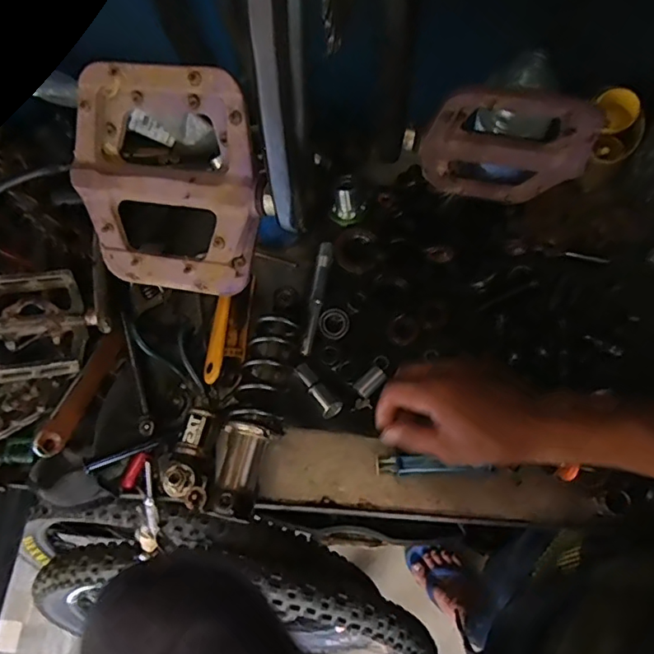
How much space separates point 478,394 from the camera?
1.342 feet

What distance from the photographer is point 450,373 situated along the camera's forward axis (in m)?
0.422

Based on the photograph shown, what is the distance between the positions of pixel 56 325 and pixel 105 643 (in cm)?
30.4

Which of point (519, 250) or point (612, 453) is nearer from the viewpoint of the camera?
point (612, 453)

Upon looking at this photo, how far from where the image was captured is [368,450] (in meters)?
0.531

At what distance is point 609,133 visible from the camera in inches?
21.32

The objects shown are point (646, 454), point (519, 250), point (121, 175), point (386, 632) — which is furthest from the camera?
point (386, 632)

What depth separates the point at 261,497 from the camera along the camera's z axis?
523 mm

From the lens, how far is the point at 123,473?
0.521 metres

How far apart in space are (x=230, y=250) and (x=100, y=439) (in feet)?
1.110

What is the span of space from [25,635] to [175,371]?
1.172 metres

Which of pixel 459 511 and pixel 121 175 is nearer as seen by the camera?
pixel 121 175

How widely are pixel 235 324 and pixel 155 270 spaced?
0.293 meters

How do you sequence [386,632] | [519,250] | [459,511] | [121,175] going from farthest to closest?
[386,632], [519,250], [459,511], [121,175]

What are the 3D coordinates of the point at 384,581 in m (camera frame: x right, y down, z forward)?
(0.133, 0.594, 1.248)

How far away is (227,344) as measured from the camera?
558 millimetres

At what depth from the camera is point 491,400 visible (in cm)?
40.5

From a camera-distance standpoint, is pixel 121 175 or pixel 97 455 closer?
pixel 121 175

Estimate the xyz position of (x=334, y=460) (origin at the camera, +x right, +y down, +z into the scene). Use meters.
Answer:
(0.008, 0.133, 0.533)

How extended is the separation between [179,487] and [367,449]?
0.182 metres

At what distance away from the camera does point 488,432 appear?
1.302ft

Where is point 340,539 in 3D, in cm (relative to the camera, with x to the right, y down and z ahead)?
(2.0, 31.7, 79.8)

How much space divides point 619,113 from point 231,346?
464mm
